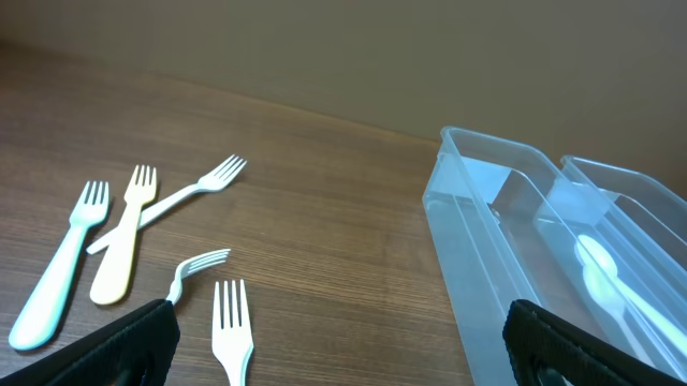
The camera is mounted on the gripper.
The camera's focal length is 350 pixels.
What's the camera's distance to the spot at pixel (595, 119)?
59.3 cm

What's the camera's distance to the spot at pixel (519, 150)?
42.1 cm

What's the camera's distance to the spot at pixel (114, 163)?
36.6 cm

What's the camera's distance to the spot at pixel (393, 142)?
58.0 cm

What's the camera's distance to the spot at pixel (237, 366)?
22.5 cm

What's the camera's distance to the spot at pixel (334, 299)?
29.4 cm

Estimate the real-world distance between the spot at pixel (237, 366) and the spot at pixel (114, 163).
26.7 cm

Depth estimate for the spot at pixel (308, 263), please.
32.0 cm

